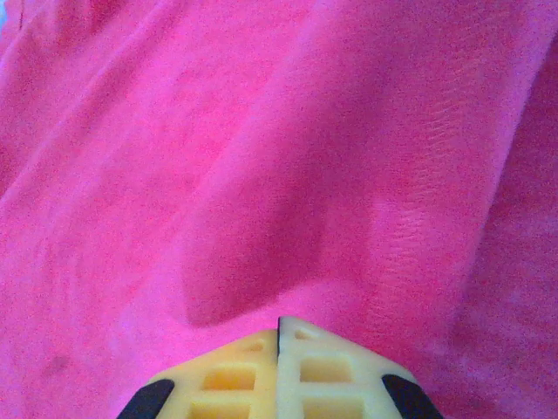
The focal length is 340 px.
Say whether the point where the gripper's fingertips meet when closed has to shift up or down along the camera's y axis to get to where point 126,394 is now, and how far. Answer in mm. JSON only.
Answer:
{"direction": "down", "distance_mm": 58}

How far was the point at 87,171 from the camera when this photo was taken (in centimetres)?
24.3

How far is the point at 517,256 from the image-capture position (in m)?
0.118

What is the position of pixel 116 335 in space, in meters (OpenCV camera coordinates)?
(-0.087, 0.069, 0.188)

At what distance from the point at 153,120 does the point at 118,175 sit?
4.3 centimetres

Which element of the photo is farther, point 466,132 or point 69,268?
point 69,268

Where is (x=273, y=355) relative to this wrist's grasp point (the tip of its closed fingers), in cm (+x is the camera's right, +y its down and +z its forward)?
(-0.1, -0.4, -2.1)

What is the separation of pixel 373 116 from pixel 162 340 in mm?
146

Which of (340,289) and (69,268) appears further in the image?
(69,268)

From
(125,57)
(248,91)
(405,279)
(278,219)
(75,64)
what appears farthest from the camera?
(75,64)

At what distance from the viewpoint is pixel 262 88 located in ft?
0.620

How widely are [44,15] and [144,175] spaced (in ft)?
0.662

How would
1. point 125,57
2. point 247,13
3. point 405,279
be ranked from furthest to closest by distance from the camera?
1. point 125,57
2. point 247,13
3. point 405,279

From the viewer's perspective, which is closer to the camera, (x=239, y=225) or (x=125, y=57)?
(x=239, y=225)

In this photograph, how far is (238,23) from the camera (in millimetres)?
217

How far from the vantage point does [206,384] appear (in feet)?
0.221

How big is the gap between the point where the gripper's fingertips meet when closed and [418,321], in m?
0.059

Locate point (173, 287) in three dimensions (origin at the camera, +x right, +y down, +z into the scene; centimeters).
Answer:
(-5.0, 3.8, 16.9)

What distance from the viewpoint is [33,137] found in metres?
0.293

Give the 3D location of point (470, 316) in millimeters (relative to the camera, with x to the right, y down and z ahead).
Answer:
(68, 37, 119)

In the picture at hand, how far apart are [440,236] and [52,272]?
0.236m

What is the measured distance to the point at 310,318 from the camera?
13.9 centimetres

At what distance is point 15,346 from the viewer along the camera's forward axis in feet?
0.733

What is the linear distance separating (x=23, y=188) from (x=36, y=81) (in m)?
0.110

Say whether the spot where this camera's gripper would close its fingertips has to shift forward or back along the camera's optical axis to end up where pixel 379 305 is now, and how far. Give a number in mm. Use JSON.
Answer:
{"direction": "forward", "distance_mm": 36}

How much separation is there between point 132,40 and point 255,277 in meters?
0.223

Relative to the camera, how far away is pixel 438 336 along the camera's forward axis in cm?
12.1
